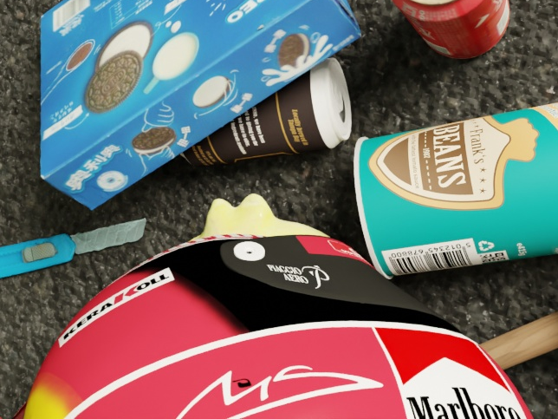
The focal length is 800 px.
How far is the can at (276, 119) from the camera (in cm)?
60.7
